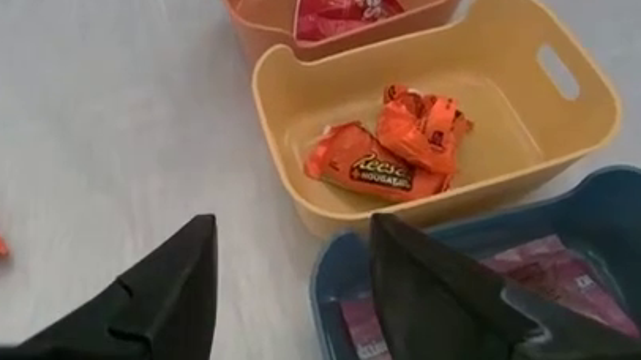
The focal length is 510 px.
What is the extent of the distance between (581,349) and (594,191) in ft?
0.651

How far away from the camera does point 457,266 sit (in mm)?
84

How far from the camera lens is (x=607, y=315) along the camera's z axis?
0.240 meters

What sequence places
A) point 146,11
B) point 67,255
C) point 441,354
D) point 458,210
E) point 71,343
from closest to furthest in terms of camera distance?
point 71,343
point 441,354
point 458,210
point 67,255
point 146,11

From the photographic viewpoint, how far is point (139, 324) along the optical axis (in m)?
0.060

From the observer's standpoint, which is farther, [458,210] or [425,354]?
[458,210]

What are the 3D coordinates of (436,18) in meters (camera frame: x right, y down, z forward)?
(0.067, -0.095, 0.307)

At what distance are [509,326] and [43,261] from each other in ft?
0.870

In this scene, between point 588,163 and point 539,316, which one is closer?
point 539,316

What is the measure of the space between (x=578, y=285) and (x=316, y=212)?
0.128 metres

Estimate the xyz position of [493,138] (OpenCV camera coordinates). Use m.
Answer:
(0.094, -0.023, 0.297)

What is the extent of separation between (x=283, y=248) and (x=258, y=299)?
29mm

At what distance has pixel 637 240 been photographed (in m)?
0.243

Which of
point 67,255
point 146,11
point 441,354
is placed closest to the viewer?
point 441,354

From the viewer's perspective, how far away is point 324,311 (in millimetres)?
212

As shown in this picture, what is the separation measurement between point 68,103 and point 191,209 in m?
0.118

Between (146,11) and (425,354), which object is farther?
(146,11)

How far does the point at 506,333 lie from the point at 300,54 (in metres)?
0.234

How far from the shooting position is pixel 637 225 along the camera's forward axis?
23.9 centimetres

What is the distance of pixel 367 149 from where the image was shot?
10.69 inches

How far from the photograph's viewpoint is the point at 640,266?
0.245 m

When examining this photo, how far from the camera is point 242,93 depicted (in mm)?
319

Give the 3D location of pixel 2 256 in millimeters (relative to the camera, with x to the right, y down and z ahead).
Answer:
(-176, 43, 266)
